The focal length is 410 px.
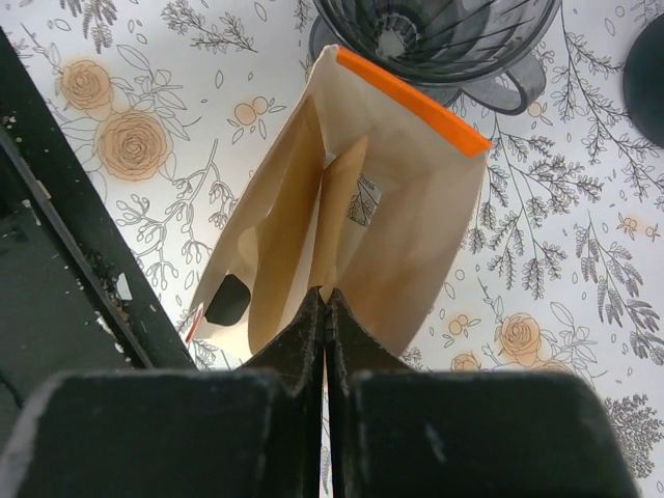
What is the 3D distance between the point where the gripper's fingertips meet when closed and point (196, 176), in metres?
0.125

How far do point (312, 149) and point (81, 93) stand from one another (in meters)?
0.162

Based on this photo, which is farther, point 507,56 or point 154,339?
point 154,339

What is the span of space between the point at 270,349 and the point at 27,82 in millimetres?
233

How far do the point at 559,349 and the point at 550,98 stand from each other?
0.512ft

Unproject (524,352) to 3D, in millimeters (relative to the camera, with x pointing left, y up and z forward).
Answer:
(-121, -63, 252)

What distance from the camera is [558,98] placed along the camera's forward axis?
247 mm

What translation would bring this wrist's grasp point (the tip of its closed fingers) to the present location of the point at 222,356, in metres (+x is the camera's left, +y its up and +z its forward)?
(0.060, -0.044, 0.086)

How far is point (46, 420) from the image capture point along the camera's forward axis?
3.1cm

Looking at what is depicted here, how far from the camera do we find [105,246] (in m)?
0.235

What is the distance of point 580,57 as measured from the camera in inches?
9.73

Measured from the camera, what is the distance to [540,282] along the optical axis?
9.88 inches

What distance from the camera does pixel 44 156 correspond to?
0.748 ft

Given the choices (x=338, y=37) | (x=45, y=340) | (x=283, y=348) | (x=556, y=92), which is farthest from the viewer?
(x=556, y=92)

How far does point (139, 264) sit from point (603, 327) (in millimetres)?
286

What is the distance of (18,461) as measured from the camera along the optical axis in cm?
3.0

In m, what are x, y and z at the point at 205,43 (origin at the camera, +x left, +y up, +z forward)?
(0.070, 0.117, 0.228)

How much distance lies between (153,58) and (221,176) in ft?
0.248

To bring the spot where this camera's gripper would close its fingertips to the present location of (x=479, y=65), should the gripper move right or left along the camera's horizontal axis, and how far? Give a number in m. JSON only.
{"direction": "right", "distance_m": 0.063}

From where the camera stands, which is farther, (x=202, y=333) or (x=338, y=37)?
(x=202, y=333)

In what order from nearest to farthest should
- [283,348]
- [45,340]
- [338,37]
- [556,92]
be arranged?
[283,348] → [338,37] → [45,340] → [556,92]

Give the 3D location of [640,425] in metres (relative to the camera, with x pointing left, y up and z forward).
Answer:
(-0.201, -0.114, 0.261)

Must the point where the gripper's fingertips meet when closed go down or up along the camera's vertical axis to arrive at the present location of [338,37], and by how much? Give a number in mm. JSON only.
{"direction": "up", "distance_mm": 100}

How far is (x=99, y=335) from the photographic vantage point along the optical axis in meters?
0.227

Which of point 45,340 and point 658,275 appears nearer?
point 45,340

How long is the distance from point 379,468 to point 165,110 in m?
0.239

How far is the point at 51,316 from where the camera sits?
22.3 centimetres
